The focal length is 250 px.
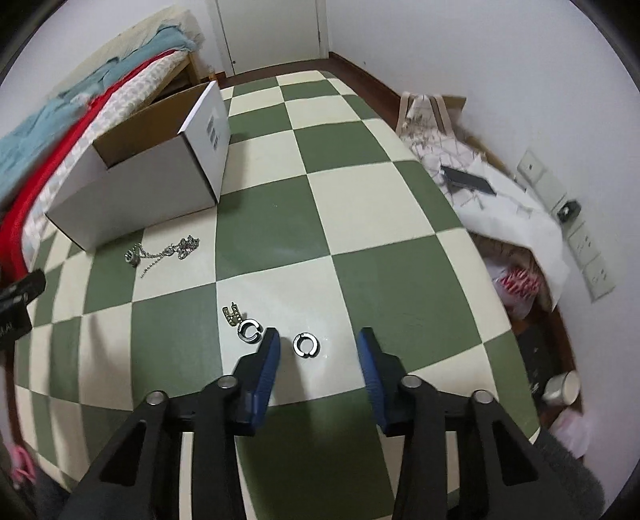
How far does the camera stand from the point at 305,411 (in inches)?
4.34

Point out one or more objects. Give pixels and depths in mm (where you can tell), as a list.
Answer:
- silver chain necklace (164, 254)
- white tote bag (432, 132): 586 mm
- green-and-cream checkered table (360, 224): 160 mm
- small gold-toned charm (233, 313): 136 mm

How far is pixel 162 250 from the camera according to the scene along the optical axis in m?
0.16

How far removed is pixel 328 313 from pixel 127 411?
15.1 cm

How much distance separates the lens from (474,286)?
13.5 centimetres

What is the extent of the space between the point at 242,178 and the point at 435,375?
200 mm

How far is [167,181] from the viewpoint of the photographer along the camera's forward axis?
0.14 metres

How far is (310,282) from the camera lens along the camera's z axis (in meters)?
0.14

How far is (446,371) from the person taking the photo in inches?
4.47

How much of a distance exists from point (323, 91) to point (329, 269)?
27.6 centimetres

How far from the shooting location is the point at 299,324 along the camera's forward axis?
0.13m

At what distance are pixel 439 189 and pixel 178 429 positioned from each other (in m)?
0.22

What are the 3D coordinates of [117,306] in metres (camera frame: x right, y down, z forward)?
(-0.155, 0.027, 0.142)

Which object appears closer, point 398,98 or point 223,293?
point 223,293

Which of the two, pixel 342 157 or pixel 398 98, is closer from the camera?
pixel 342 157

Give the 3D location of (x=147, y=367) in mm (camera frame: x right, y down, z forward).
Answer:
(-110, 61, 122)

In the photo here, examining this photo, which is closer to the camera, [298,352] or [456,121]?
[298,352]

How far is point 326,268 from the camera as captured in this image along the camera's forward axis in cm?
14.6
